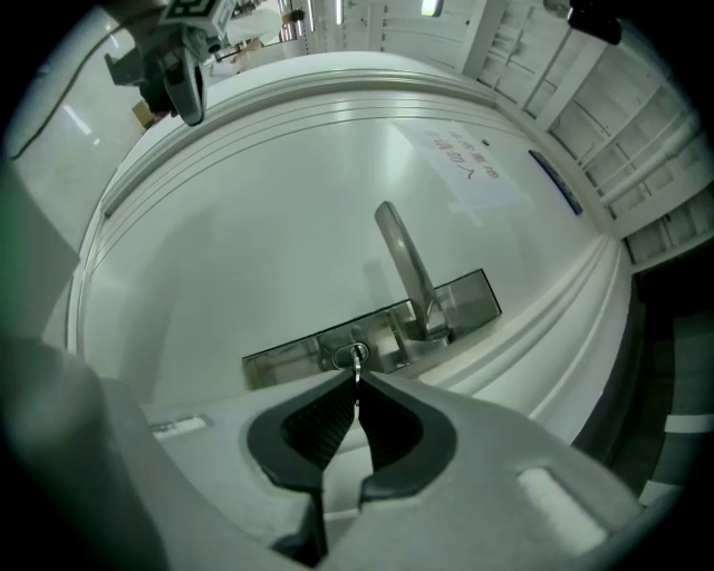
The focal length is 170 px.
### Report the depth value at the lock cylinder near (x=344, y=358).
16.9 centimetres

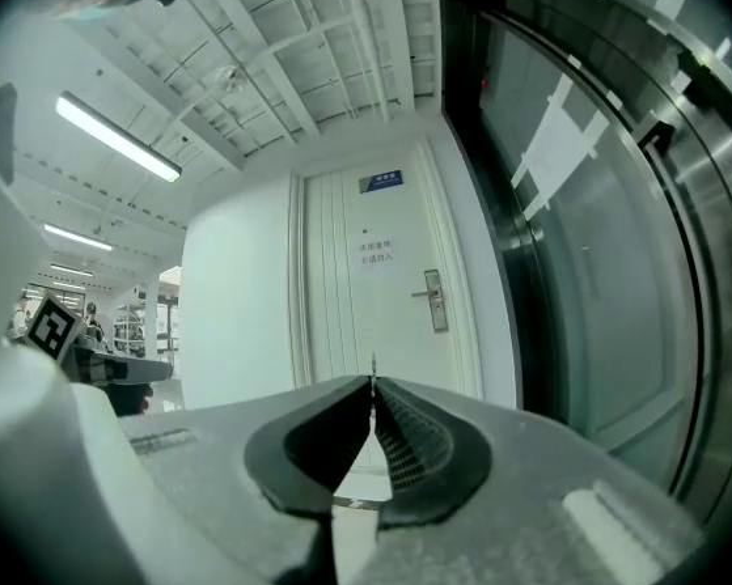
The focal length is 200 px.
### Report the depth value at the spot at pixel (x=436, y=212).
101.0 centimetres

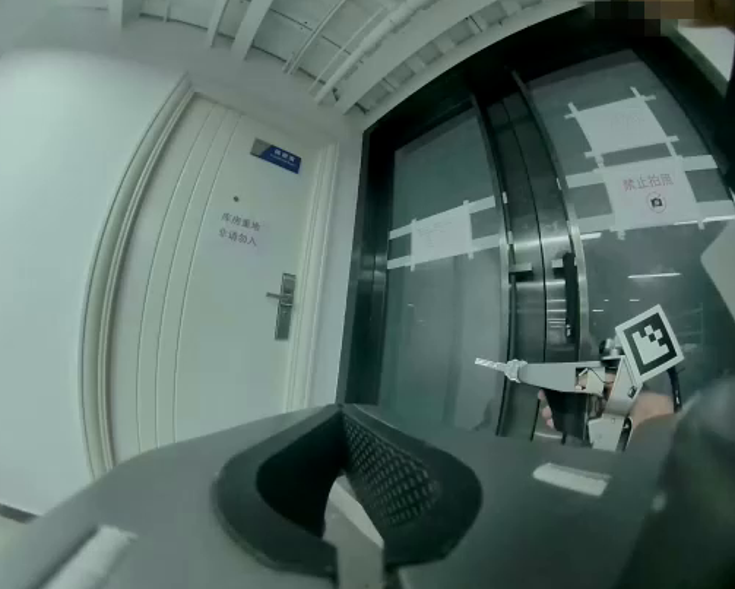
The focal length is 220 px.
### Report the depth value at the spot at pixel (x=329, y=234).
120.7 centimetres

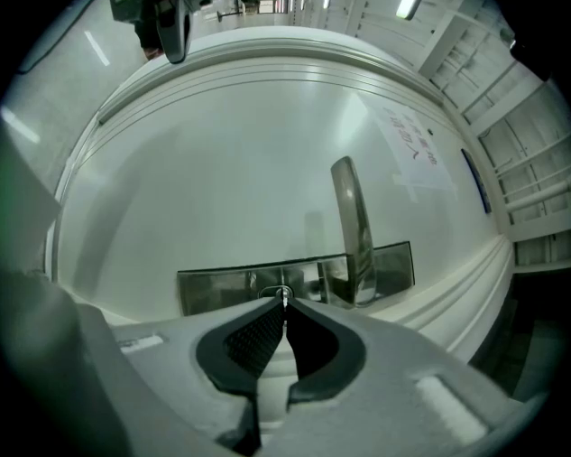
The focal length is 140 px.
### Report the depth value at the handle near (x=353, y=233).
10.4 centimetres

